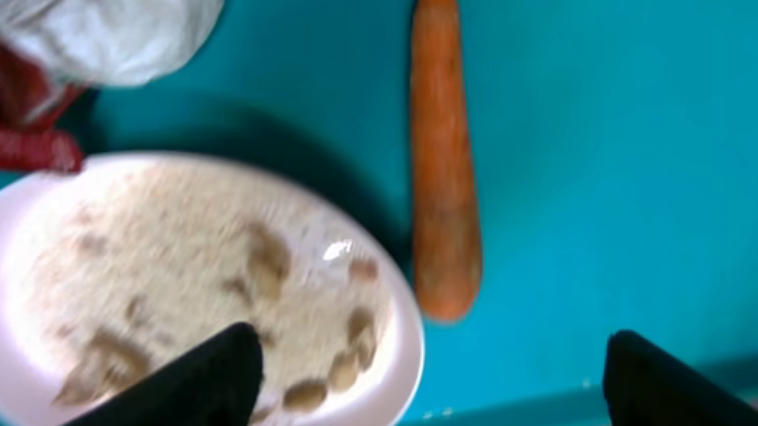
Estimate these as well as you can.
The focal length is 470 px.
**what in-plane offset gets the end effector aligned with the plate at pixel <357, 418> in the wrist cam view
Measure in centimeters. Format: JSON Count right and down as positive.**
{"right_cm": -3.8, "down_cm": 13.7}

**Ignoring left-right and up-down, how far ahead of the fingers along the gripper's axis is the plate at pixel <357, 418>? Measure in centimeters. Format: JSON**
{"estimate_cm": 8.8}

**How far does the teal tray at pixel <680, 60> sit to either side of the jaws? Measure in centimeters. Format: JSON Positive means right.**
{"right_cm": 9.2}

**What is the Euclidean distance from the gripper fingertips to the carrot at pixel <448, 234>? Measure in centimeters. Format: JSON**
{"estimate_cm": 7.9}

